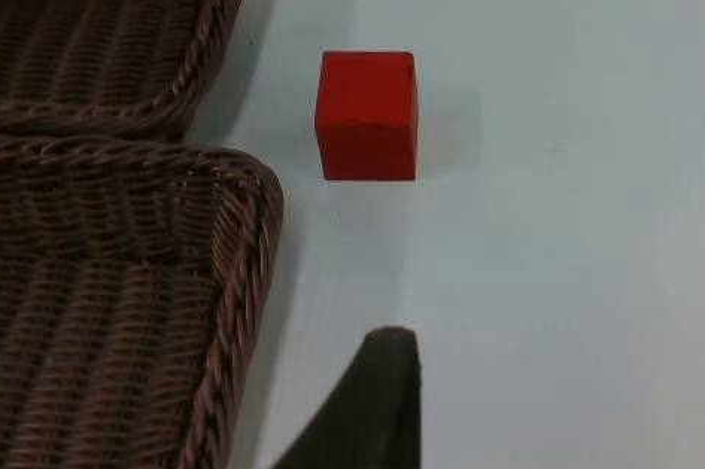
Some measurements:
The red cube at (365, 112) is approximately fifty millimetres in width.
The camera sees the red cube at (365, 112) at a depth of four hundred forty-eight millimetres.
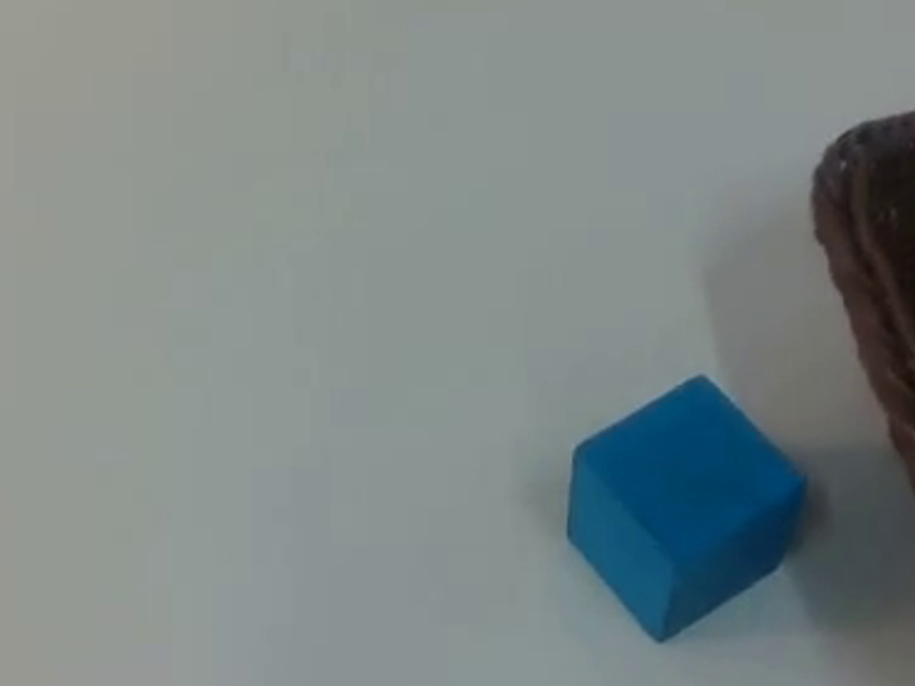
The blue cube at (686, 502) is approximately sixty-four millimetres in width.
The camera sees the blue cube at (686, 502) at a depth of four hundred twenty-nine millimetres.
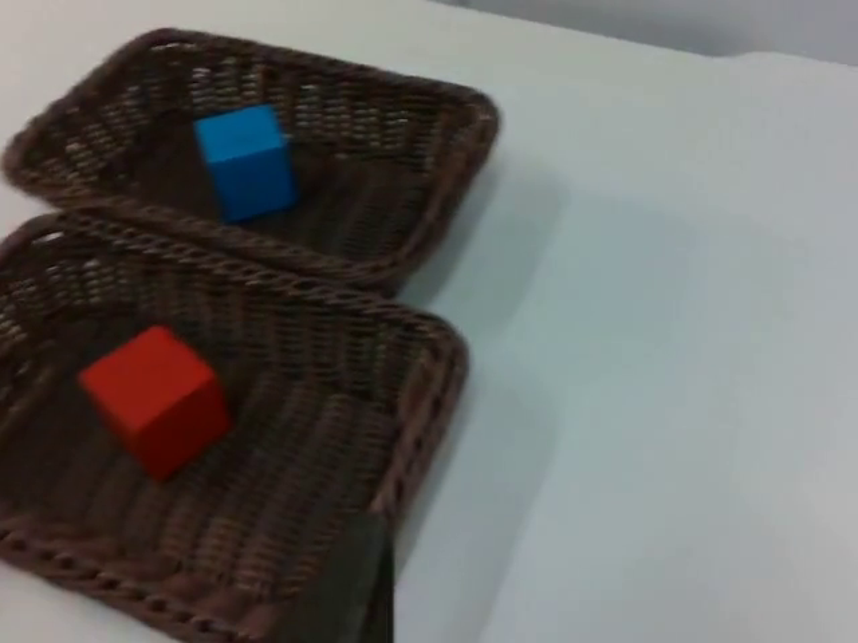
The camera sees the red cube at (158, 398) at a depth of four hundred one millimetres.
